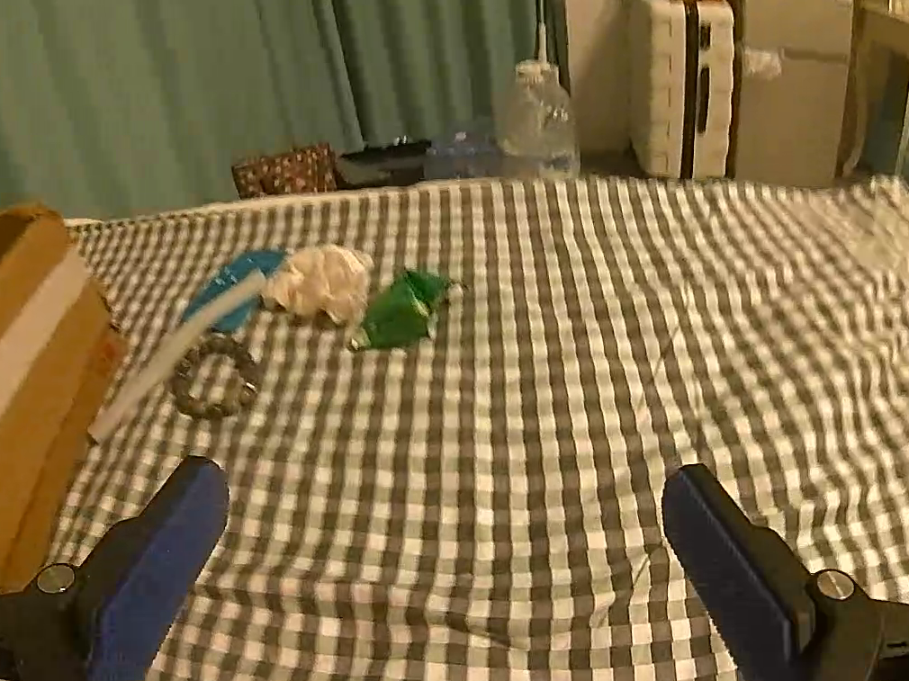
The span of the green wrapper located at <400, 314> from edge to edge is 0.047 m.
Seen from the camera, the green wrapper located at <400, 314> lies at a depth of 0.361 m.
